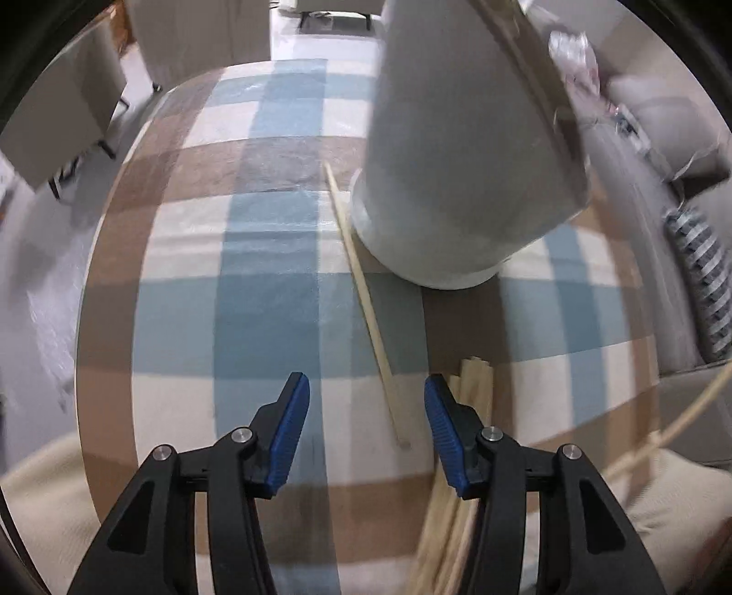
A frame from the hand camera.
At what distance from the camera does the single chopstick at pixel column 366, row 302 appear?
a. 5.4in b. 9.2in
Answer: a
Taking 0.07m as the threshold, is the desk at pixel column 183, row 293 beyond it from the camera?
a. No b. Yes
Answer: b
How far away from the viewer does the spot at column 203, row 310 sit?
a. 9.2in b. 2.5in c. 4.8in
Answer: c
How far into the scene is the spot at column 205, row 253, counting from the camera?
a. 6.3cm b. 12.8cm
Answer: b
